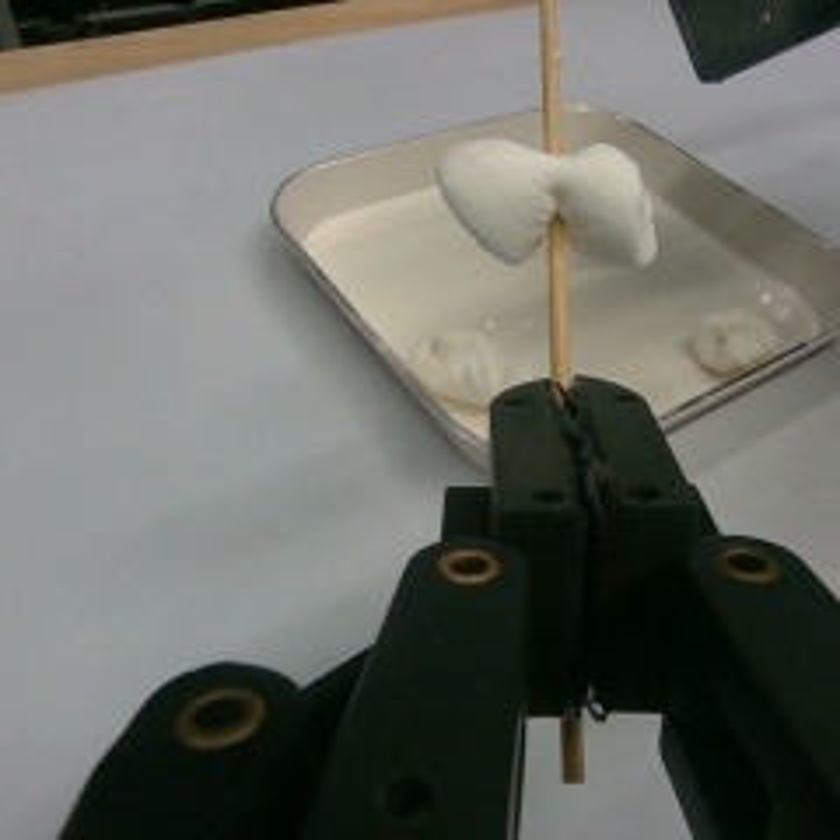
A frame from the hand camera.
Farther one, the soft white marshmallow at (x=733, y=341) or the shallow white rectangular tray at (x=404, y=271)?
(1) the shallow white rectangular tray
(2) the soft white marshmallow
1
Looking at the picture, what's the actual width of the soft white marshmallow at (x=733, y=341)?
0.022 m
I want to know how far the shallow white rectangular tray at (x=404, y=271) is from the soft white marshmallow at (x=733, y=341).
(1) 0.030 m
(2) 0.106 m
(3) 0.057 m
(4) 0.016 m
2
